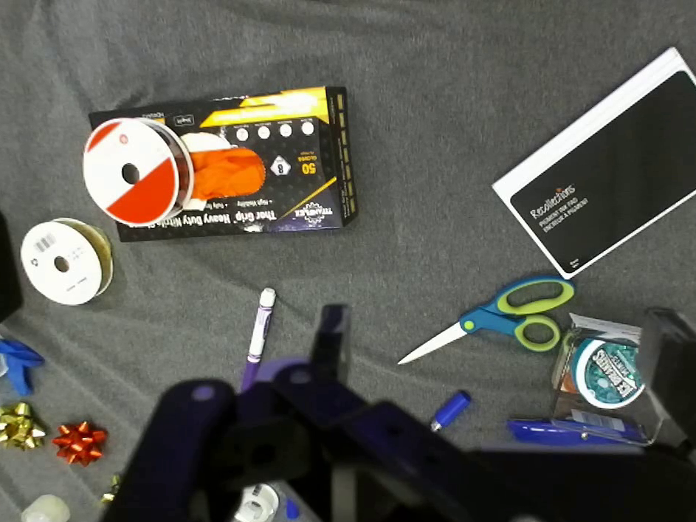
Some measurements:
Measured point to point, the red-and-white spool located at (138, 167) and the green-and-blue handle located at (489, 318) are 37.8 centimetres apart.
The real-world width of the red-and-white spool is close to 10.3 centimetres.
